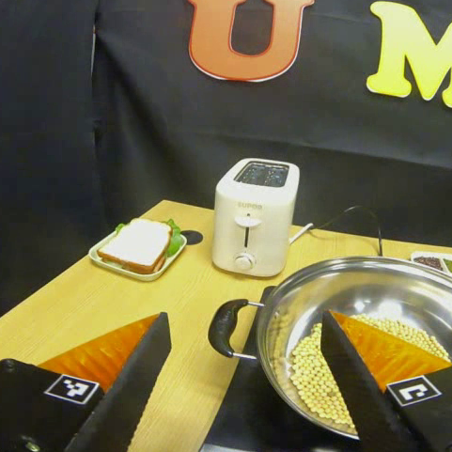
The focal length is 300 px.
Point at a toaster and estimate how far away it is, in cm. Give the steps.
Pixel: (251, 216)
Endpoints: (214, 210), (290, 221)
Size in the image = sqrt((290 - 214)^2 + (221 - 210)^2) = 77 px
Physical size ≈ 10.7 cm
Depth = focal length * physical size / size in the image = 300 * 10.7 / 77 = 41.7 cm
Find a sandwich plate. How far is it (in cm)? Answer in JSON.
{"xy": [104, 263], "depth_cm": 43.0}
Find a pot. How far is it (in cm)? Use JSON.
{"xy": [359, 285], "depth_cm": 33.5}
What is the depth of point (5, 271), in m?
0.512
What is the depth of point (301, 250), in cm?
55.9
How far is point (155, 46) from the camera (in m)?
0.610
